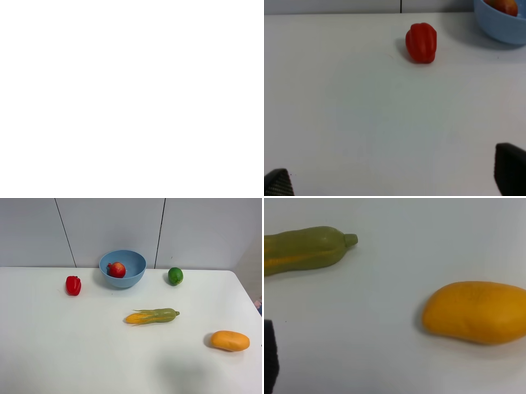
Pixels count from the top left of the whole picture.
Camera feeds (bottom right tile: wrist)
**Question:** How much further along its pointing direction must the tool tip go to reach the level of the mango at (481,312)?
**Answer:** 18.9 cm.

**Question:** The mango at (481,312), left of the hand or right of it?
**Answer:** Right.

